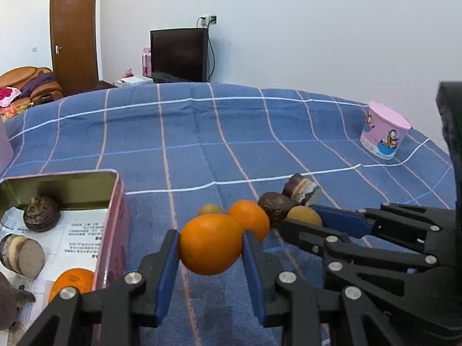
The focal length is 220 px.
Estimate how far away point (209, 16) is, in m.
1.335
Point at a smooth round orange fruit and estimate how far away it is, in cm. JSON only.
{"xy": [211, 240], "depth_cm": 10.7}
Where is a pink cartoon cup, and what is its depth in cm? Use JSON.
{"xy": [384, 130], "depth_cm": 30.6}
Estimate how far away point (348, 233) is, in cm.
13.8
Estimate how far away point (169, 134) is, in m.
0.319
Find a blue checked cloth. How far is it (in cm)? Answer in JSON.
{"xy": [185, 147], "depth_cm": 30.3}
